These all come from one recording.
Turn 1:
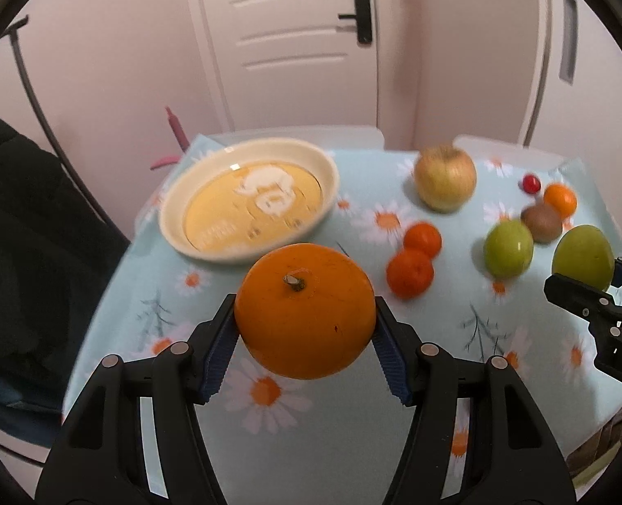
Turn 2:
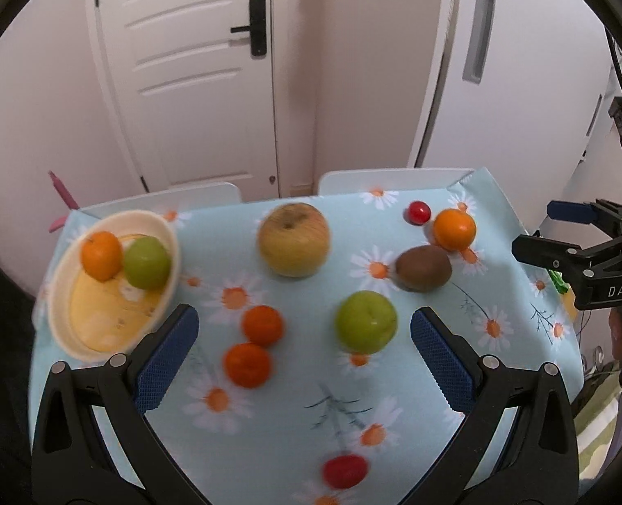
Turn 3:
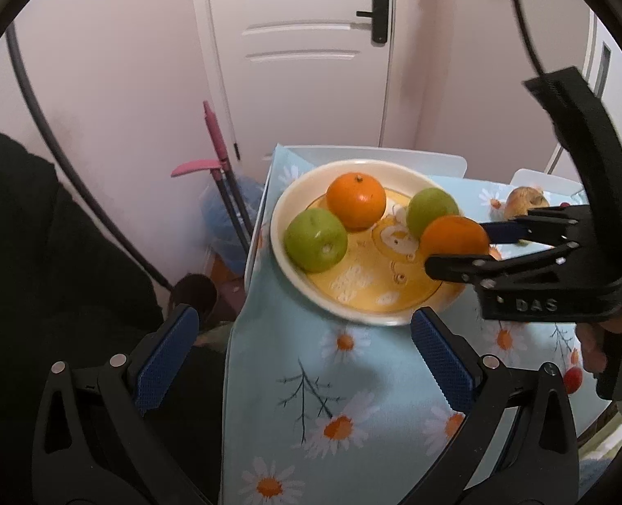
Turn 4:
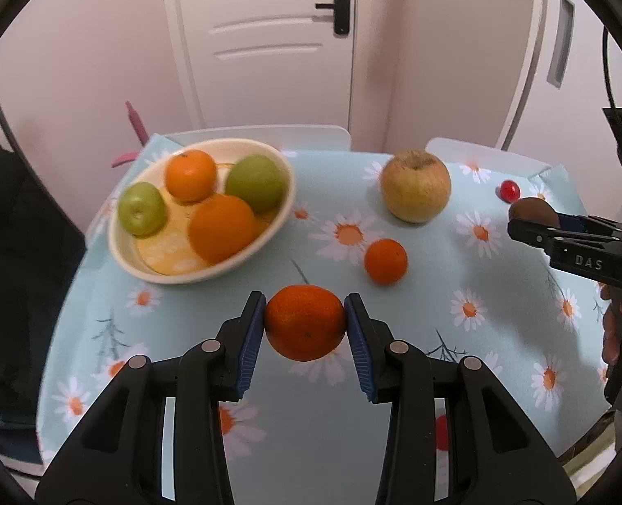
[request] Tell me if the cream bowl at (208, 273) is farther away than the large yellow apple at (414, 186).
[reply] no
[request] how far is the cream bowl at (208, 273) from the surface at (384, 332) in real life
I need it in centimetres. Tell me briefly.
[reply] approx 12.8 centimeters
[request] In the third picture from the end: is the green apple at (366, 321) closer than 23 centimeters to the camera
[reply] yes
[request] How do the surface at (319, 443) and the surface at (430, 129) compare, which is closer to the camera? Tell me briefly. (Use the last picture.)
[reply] Looks like the surface at (319, 443).
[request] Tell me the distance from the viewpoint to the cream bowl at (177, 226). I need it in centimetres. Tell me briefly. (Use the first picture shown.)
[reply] Looks like 23.7 centimeters.
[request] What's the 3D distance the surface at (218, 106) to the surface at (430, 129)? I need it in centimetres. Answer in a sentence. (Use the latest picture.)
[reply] I'd say 94.6 centimeters.
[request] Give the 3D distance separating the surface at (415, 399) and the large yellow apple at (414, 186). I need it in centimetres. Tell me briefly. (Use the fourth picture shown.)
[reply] 18.1 centimeters
